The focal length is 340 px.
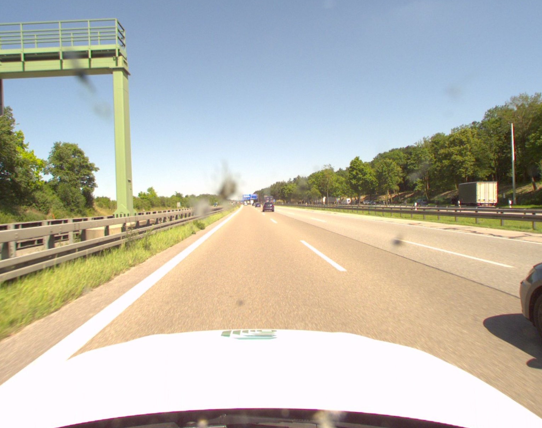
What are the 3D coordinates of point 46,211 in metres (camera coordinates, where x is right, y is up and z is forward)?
(-30.17, 0.31, 43.80)

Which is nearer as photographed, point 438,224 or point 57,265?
point 57,265

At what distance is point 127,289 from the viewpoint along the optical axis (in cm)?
580

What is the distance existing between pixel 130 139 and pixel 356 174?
208 feet

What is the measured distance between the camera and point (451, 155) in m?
70.5

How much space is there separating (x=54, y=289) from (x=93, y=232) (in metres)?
6.03

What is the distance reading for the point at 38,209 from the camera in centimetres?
4284

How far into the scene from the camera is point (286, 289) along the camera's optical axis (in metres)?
5.79

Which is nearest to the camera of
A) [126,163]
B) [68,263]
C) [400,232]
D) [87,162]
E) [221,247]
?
[68,263]

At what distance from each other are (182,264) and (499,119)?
8699cm

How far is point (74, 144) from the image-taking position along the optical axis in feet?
185

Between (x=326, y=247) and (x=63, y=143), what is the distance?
56.9 meters

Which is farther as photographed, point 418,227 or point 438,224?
point 438,224

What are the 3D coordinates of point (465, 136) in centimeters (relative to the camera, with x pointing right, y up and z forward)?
(3792, 1512, 6992)

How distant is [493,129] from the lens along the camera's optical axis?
73.9 metres

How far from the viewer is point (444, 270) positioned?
744 centimetres

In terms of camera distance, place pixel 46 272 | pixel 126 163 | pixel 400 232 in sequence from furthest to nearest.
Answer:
pixel 400 232, pixel 126 163, pixel 46 272

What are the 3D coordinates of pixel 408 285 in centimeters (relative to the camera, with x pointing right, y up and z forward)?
(235, -120, 621)

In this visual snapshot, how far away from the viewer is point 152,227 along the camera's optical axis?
41.1 feet

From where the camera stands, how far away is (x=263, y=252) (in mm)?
10154

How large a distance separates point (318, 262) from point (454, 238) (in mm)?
7272

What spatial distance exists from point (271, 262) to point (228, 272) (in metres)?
1.54
